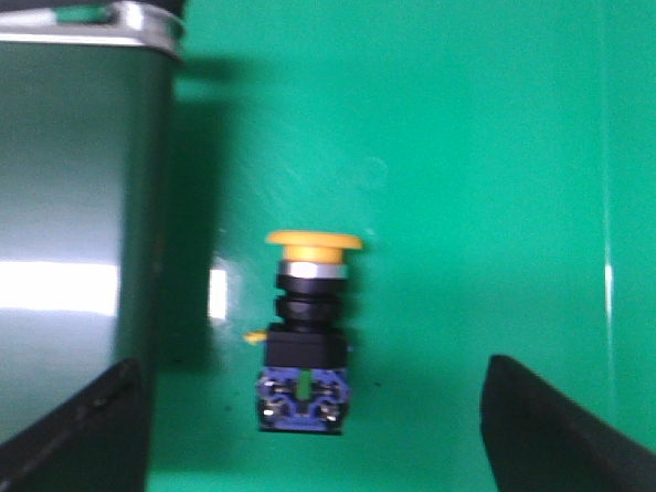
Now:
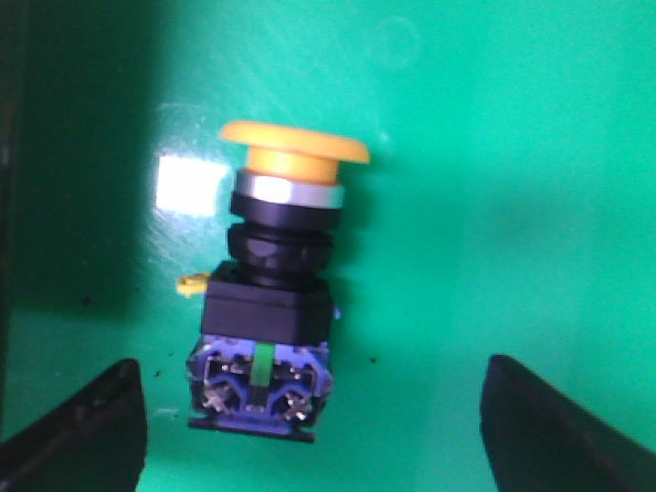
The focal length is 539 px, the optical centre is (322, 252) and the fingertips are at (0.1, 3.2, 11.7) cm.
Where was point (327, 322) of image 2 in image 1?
[344, 352]
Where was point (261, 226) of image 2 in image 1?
[297, 293]
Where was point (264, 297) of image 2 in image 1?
[302, 339]
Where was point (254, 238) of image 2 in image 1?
[294, 301]
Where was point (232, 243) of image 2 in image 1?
[279, 307]
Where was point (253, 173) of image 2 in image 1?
[290, 261]
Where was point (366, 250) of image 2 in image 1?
[365, 307]
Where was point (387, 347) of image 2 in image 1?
[386, 374]
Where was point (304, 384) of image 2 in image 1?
[332, 395]
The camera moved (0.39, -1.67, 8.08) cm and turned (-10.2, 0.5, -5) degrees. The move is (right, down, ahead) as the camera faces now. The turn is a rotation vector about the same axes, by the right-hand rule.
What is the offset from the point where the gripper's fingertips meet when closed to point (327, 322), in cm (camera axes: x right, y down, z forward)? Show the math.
Same point in image 1: (344, 352)
Lens distortion: small
With the camera's turn undone = (344, 352) rotated by (10.2, -0.5, 5) degrees = (334, 256)
Parallax in y = 256 - 322 = -66 px
Pixels from centre = 256 - 252 = 4 px
Depth = (focal length · move down - pixels from centre · move ahead) / parallax = (539 · (-1.67) - 4 · 8.08) / (-66) = (-900.13 - 32.32) / (-66) = -932.45 / (-66) = 14.1 cm
Right of the camera = (x - centre x) · depth / focal length = (327 - 322) · 14.1 / 539 = 0.1 cm
Down from the camera = (y - centre y) · depth / focal length = (322 - 252) · 14.1 / 539 = 1.8 cm
Offset = (right, down, depth) - fingertips = (0.1, 1.8, 14.1) - (0.1, 3.2, 11.7) = (0.0, -1.4, 2.4) cm
Between the fingers? no
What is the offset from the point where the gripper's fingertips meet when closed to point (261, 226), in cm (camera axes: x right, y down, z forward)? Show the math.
Same point in image 1: (297, 293)
Lens distortion: small
With the camera's turn undone = (297, 293) rotated by (10.2, -0.5, 5) degrees = (293, 194)
Parallax in x = 293 - 261 = 32 px
Pixels from centre = 293 - 322 = -29 px
Depth = (focal length · move right - pixels from centre · move ahead) / parallax = (539 · 0.39 - (-29) · 8.08) / 32 = (210.21 - (-234.32)) / 32 = 444.53 / 32 = 13.9 cm
Right of the camera = (x - centre x) · depth / focal length = (261 - 322) · 13.9 / 539 = -1.6 cm
Down from the camera = (y - centre y) · depth / focal length = (226 - 252) · 13.9 / 539 = -0.7 cm
Offset = (right, down, depth) - fingertips = (-1.6, -0.7, 13.9) - (0.1, 3.2, 11.7) = (-1.7, -3.9, 2.2) cm
Between the fingers? no
